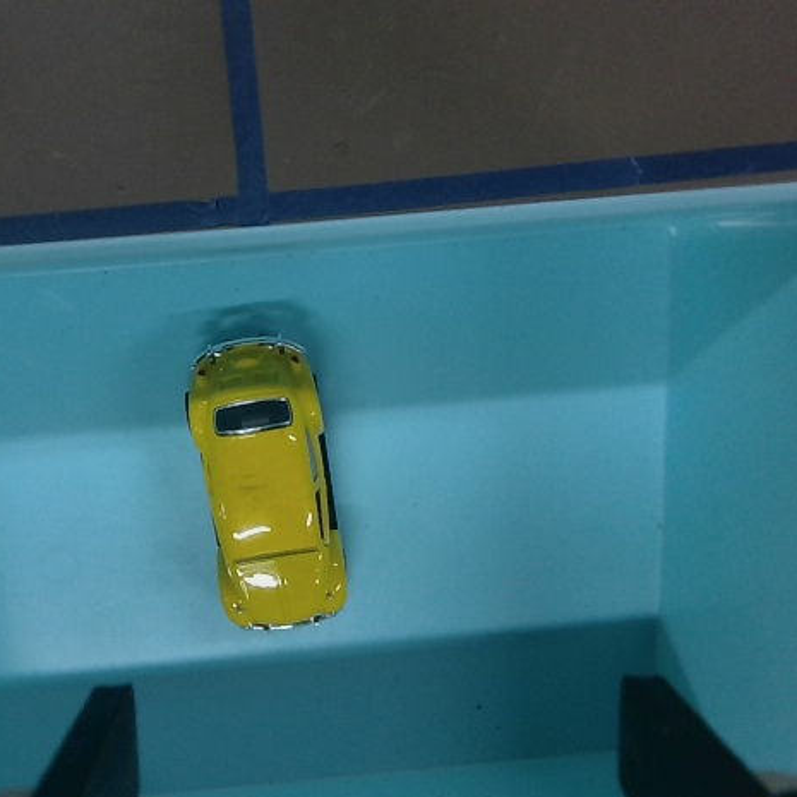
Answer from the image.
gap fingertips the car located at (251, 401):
11.4 cm
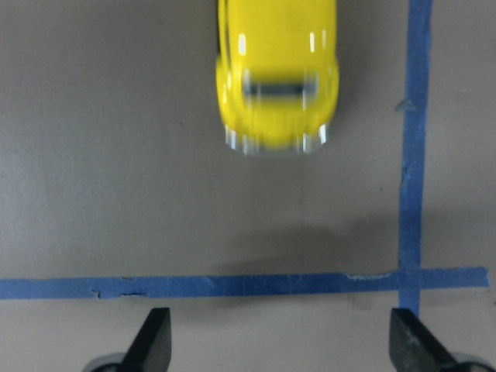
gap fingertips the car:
10.5 cm
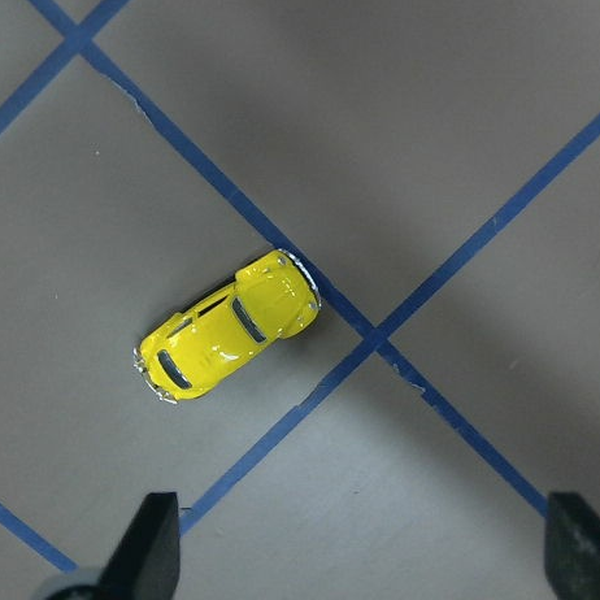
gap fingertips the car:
18.2 cm
